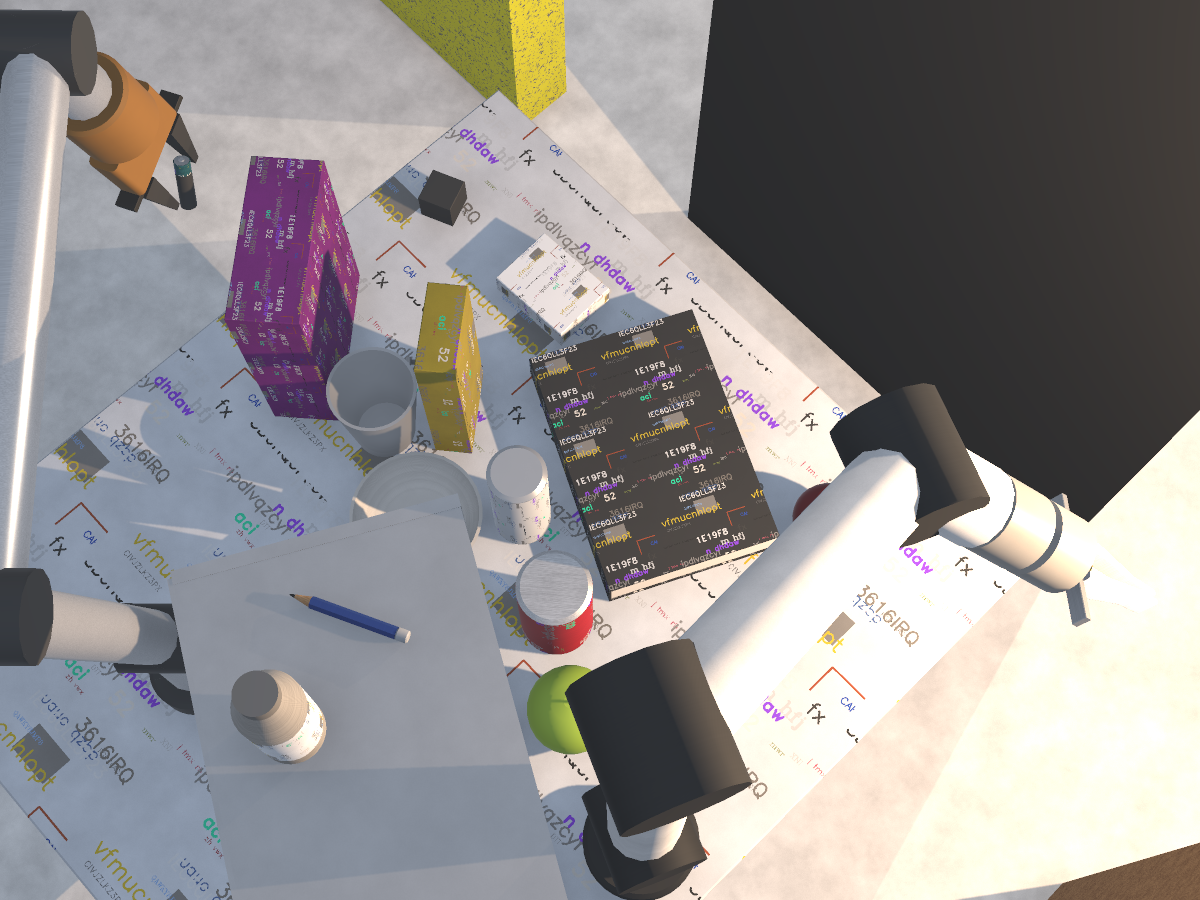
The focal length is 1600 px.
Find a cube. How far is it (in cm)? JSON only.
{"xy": [442, 197], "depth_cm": 157.5}
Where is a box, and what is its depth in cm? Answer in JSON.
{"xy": [292, 284], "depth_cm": 133.2}
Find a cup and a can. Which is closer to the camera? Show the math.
Cup: at (375, 399), depth ≈ 152.5 cm
Can: at (555, 601), depth ≈ 134.8 cm
Comparison: 134.8 < 152.5
Closer to the camera: can
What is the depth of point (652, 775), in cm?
82.7
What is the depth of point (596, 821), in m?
1.277
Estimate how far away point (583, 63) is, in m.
2.534
